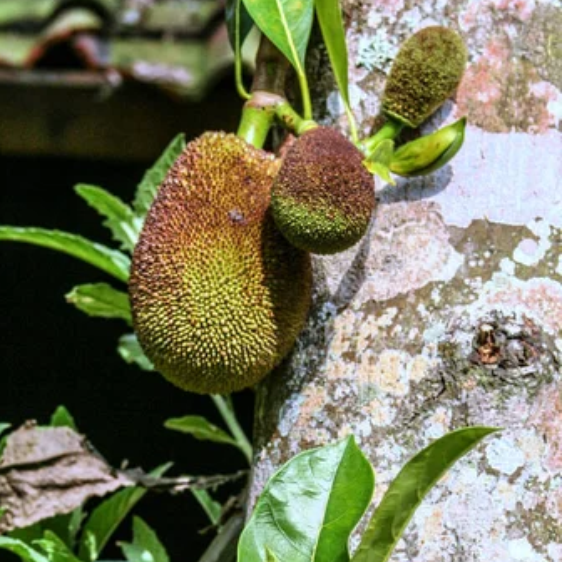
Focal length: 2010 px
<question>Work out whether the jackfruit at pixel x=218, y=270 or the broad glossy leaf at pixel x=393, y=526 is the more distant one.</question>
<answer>My answer is the jackfruit.</answer>
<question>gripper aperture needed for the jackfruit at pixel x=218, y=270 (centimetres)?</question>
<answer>About 10.3 centimetres across.</answer>
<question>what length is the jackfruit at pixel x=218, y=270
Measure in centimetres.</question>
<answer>Around 15.0 centimetres, longest side.</answer>
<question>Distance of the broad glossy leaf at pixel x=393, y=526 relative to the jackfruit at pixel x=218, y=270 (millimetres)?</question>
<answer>My estimate is 252 millimetres.</answer>
